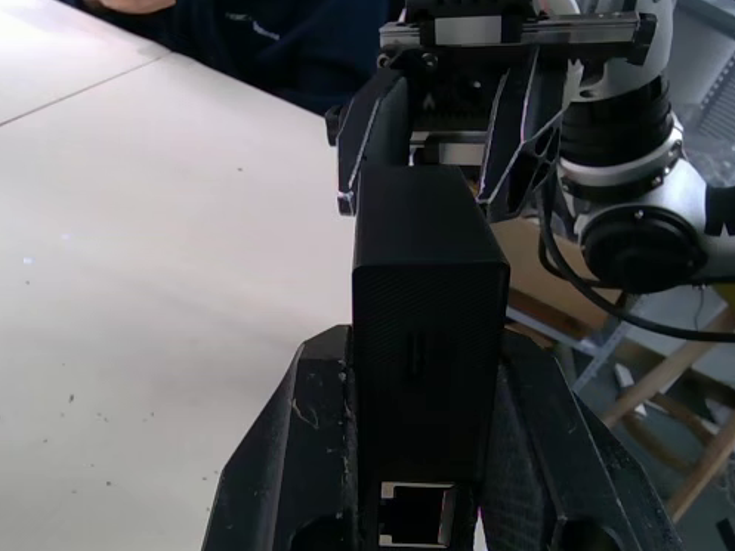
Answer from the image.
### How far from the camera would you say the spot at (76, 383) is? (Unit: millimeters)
264 mm

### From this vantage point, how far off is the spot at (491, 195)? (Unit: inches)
4.9 in

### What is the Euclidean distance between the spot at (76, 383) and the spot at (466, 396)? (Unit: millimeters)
238 mm

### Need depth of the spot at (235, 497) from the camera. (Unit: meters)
0.063 m

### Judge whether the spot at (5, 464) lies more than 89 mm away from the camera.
yes

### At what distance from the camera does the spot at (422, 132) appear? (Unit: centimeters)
17.3 cm

